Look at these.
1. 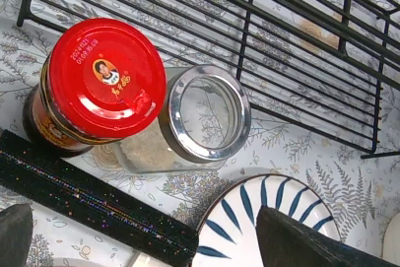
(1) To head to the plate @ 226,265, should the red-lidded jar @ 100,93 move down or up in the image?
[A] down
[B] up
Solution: A
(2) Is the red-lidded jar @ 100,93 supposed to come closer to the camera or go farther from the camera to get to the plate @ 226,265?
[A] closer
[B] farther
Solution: B
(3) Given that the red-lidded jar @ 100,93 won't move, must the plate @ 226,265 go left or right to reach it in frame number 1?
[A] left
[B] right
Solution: A
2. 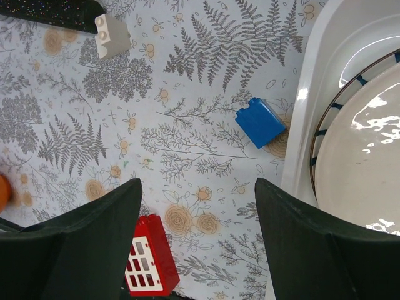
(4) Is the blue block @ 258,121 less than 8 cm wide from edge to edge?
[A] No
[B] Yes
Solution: B
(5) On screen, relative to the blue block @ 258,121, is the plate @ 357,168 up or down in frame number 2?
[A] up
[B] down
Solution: B
